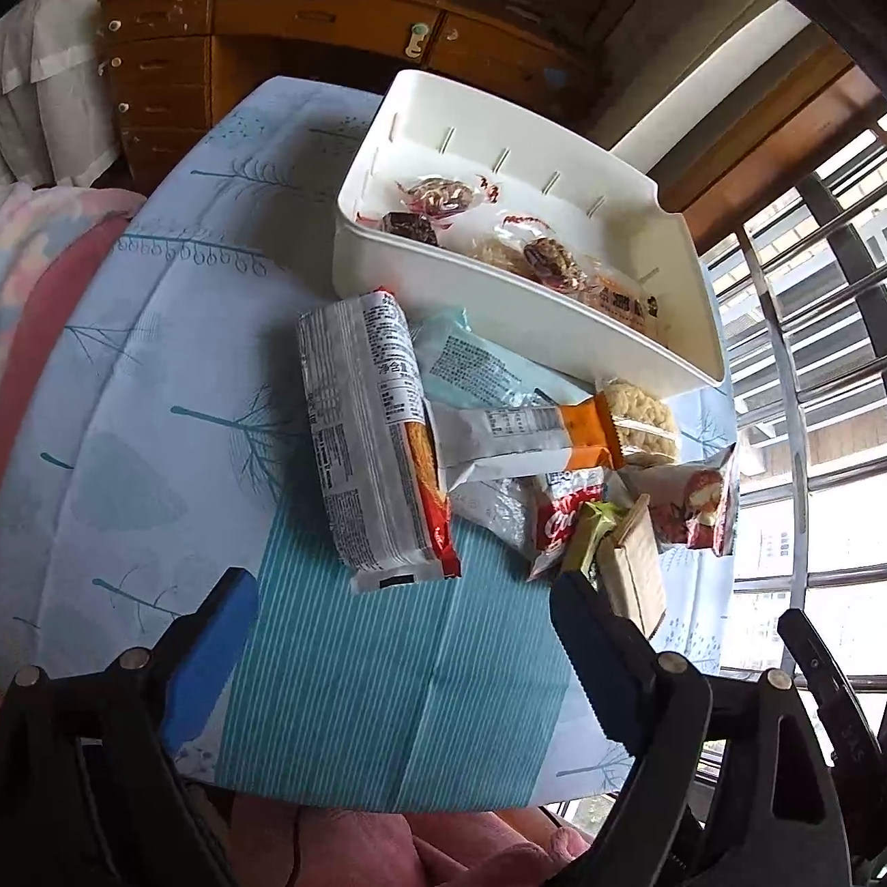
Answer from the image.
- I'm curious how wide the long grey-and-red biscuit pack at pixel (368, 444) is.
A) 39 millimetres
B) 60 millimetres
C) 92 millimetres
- B) 60 millimetres
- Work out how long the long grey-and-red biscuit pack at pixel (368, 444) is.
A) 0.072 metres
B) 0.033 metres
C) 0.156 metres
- C) 0.156 metres
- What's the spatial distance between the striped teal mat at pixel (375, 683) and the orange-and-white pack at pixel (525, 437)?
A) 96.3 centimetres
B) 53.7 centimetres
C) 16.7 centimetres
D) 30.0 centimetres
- C) 16.7 centimetres
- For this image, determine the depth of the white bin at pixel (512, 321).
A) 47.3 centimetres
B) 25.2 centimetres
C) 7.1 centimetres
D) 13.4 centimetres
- B) 25.2 centimetres
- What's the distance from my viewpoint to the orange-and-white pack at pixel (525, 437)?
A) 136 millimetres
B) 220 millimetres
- B) 220 millimetres
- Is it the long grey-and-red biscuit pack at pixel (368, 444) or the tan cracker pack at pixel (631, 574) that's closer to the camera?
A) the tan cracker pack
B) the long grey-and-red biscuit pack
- B) the long grey-and-red biscuit pack
